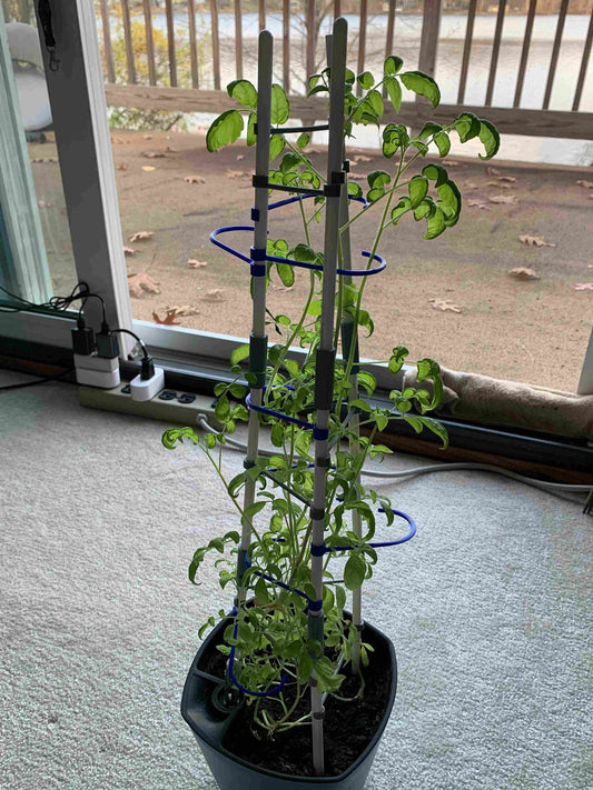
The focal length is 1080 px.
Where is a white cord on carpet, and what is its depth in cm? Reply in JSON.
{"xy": [431, 468], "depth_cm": 200.1}
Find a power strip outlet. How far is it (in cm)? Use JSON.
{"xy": [154, 407], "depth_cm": 215.2}
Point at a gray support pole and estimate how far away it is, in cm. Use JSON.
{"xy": [326, 368], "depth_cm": 125.0}
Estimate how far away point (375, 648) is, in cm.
147.9
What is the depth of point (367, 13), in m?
1.981
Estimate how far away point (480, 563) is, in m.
1.791
